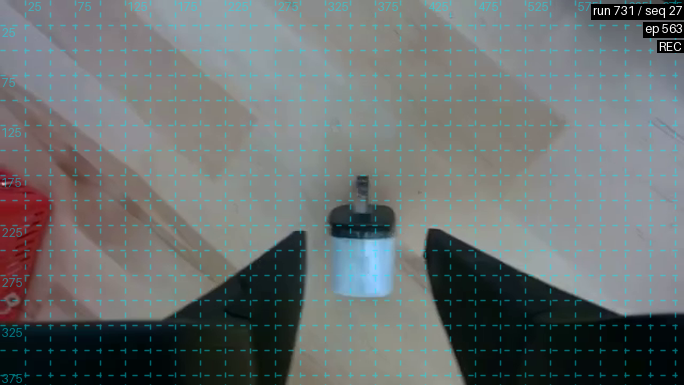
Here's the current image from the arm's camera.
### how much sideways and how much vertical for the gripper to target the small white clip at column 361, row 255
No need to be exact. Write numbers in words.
left two millimetres, down twenty millimetres

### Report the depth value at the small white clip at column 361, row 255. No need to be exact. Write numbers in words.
one hundred forty-five millimetres

